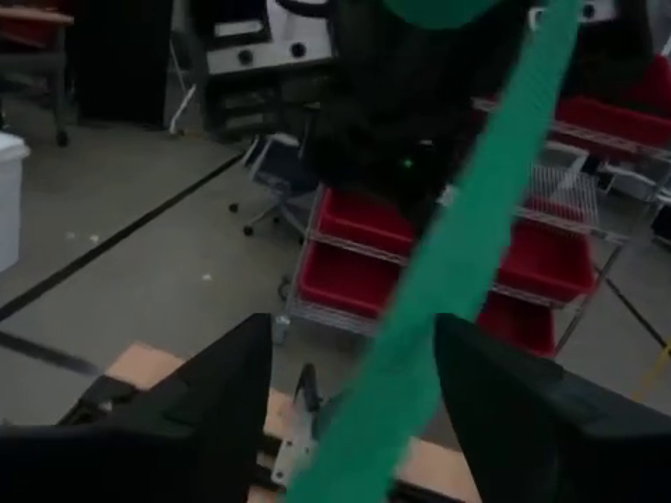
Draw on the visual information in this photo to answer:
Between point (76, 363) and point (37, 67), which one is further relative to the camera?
point (37, 67)

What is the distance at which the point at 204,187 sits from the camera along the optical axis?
11.864 ft

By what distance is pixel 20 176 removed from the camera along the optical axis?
1.952 meters

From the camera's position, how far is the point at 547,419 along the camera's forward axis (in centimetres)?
6.4

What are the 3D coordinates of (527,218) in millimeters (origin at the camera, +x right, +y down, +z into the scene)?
(790, -135, 1907)

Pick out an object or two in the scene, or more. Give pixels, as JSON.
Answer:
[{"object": "ribbon", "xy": [449, 292]}]

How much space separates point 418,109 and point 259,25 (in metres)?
0.074

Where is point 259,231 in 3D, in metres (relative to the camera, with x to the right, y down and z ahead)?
(-0.539, -0.142, 3.161)

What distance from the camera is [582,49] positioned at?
0.205 meters

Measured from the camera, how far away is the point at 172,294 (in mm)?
2270

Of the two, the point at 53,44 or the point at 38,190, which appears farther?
the point at 53,44

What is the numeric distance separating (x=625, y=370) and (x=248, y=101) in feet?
10.569

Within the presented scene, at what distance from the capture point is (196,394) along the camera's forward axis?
0.212 ft

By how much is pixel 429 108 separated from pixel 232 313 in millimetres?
2177

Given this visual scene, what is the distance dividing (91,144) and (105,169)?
22.18 inches

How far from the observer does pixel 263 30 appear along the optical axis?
18.5 cm

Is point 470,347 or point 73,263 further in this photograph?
point 73,263

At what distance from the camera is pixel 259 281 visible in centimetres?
258.8
